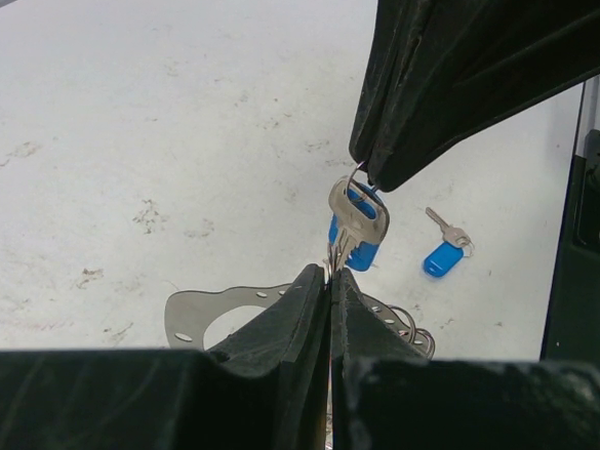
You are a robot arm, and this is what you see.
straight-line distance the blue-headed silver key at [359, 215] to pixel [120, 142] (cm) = 37.4
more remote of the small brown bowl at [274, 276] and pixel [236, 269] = Small brown bowl not found
